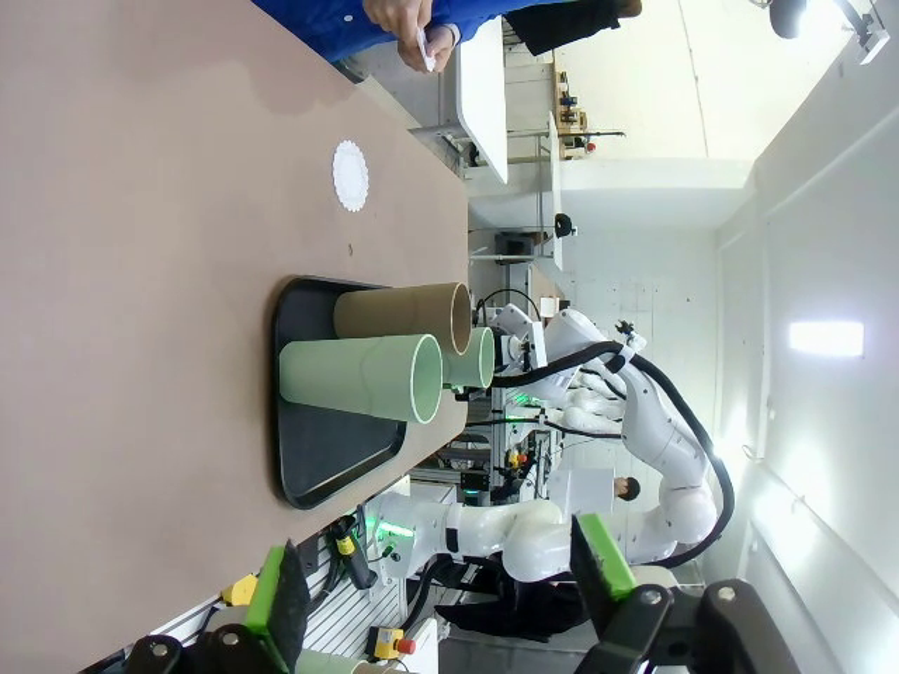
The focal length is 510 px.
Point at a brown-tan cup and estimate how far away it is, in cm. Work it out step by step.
Pixel: (419, 309)
Opposite edges: (333, 319), (469, 319)
Size in the image = 469 - 333 = 136 px
True size ~ 16.4 cm
Distance from the camera = focal length * true size / size in the image = 510 * 16.4 / 136 = 61.5 cm
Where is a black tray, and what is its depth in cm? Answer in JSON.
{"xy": [326, 448], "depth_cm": 60.6}
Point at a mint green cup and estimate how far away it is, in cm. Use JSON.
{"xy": [469, 368], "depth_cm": 63.9}
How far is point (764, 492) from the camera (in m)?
3.335
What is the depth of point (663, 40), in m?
3.520
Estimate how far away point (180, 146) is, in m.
0.347
